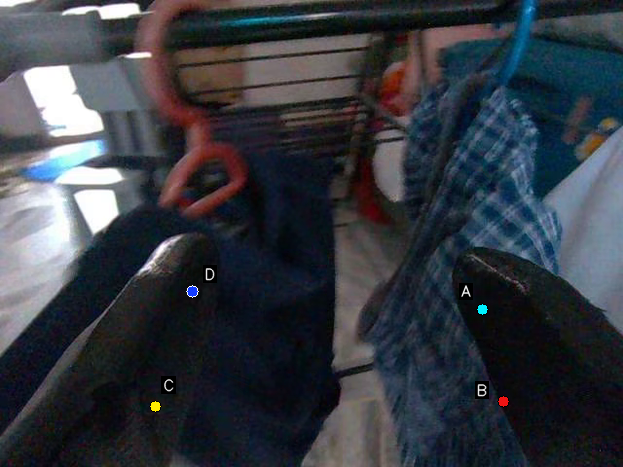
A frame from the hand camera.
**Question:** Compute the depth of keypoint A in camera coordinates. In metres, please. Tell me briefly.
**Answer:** Keypoint A sits about 0.089 m away.

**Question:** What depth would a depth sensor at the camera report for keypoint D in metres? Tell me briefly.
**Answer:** 0.081 m from the camera.

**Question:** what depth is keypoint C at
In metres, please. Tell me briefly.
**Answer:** It's roughly 0.065 m from the lens.

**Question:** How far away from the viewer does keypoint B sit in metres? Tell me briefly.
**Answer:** I'd say 0.082 m.

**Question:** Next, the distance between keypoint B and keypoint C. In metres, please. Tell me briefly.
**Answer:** Straight line: 0.069 m.

